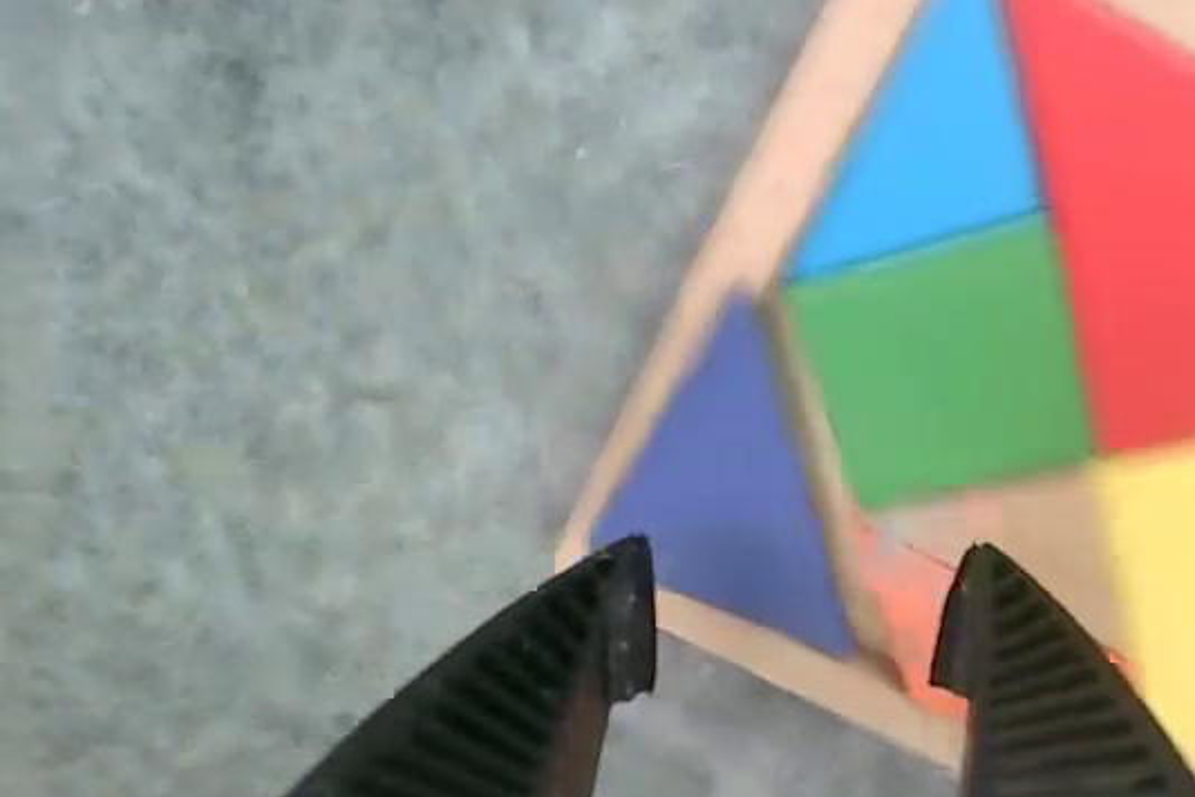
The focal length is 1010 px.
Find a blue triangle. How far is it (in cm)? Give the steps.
Location: (936, 164)
Edges: (874, 102), (1037, 191)
Apparent span = √((1037 - 874)² + (191 - 102)²) = 186 px
Physical span ≈ 2.6 cm
Depth = focal length · physical span / apparent span = 1010 · 2.6 / 186 = 14.1 cm
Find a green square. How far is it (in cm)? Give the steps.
Location: (936, 350)
Edges: (826, 403), (1070, 334)
Apparent span = √((1070 - 826)² + (403 - 334)²) = 254 px
Physical span ≈ 3.7 cm
Depth = focal length · physical span / apparent span = 1010 · 3.7 / 254 = 14.7 cm
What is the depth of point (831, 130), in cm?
13.8
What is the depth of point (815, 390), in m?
0.157
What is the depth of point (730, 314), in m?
0.151
